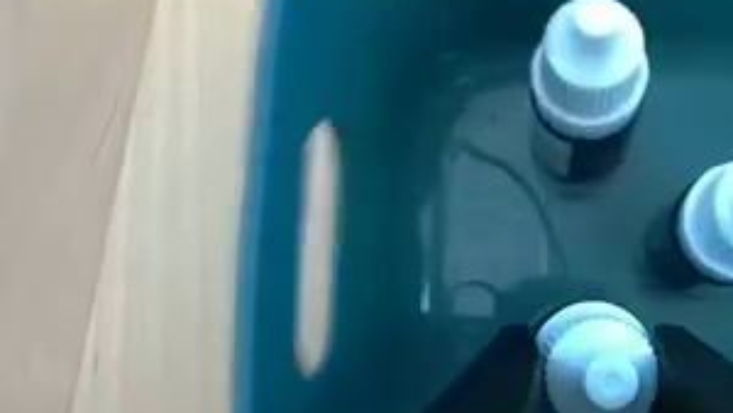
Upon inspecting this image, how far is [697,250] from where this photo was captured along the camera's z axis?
110 mm

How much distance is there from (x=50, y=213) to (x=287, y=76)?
0.277 feet

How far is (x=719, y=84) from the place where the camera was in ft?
0.47

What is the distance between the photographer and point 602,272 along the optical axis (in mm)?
140

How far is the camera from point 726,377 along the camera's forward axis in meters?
0.08

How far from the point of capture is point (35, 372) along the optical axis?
0.526 ft

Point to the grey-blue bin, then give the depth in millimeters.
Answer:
[313, 67], 107 millimeters

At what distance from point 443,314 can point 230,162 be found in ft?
0.17

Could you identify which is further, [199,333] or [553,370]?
[199,333]

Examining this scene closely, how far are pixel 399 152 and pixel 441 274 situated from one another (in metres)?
0.02

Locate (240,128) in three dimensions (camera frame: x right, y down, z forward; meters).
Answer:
(-0.023, -0.015, 0.161)

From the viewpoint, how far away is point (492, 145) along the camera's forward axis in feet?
0.48

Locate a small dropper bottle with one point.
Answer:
(597, 370)

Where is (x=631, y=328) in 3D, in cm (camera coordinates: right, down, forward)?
(3.4, 1.6, 9.6)

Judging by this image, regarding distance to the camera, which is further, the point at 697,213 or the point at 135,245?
the point at 135,245

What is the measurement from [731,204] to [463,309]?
0.06 m

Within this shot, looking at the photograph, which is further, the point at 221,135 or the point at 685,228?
the point at 221,135

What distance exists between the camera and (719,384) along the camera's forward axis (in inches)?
3.10

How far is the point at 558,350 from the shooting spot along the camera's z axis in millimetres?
96
